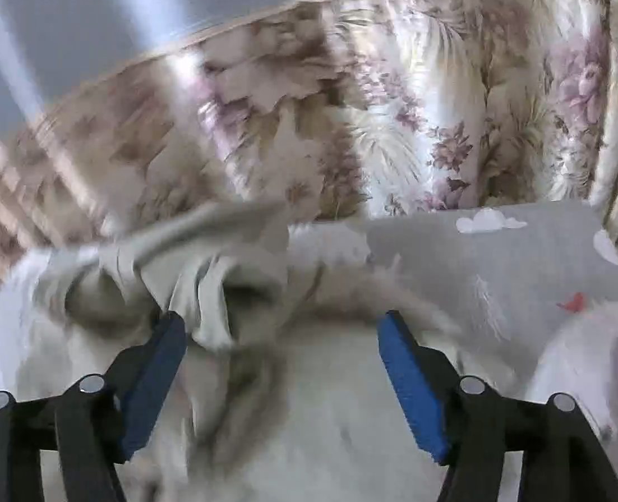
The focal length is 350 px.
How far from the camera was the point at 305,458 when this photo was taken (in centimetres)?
19.6

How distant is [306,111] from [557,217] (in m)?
0.343

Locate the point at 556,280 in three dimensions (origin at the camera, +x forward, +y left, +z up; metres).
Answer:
(0.266, -0.234, -0.031)

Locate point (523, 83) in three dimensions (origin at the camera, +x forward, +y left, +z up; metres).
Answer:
(0.367, -0.300, 0.220)

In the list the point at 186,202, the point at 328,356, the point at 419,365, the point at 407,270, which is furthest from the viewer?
the point at 186,202

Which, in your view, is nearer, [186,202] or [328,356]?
[328,356]

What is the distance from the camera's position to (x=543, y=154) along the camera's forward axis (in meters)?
0.381

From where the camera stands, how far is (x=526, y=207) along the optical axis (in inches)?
13.26

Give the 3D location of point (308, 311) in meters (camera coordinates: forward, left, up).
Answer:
(0.270, 0.000, -0.047)

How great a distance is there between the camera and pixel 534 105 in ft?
1.226

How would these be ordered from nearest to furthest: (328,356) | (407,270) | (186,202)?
(328,356)
(407,270)
(186,202)

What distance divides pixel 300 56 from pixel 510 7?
28.8 cm

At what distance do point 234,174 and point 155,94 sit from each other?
0.590ft

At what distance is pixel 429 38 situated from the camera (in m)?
0.289

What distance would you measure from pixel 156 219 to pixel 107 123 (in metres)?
0.186

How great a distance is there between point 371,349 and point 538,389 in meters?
0.141

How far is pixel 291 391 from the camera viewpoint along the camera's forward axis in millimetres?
232

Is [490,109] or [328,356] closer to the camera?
[328,356]

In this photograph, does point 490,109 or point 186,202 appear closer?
point 490,109

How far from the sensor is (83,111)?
392mm

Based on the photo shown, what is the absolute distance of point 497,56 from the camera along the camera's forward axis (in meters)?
0.351

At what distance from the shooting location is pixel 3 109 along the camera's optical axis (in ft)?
1.230

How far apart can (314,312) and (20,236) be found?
27.38 inches
